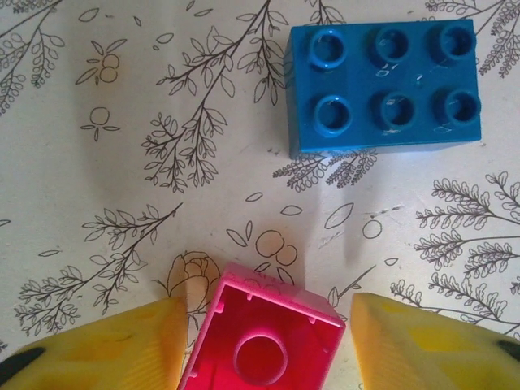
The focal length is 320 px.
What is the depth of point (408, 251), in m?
0.10
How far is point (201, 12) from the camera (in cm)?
9.6
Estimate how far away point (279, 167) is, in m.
0.10
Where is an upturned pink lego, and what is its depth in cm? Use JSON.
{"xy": [260, 345], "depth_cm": 7.6}
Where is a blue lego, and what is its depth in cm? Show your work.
Pixel: (382, 81)
Edge pixels: (379, 23), (386, 146)
Size in the image = √((386 − 379)² + (146 − 23)²) = 123 px
Actual size ≈ 3.1 cm
Depth = focal length × actual size / size in the image = 320 × 3.1 / 123 = 8.1 cm
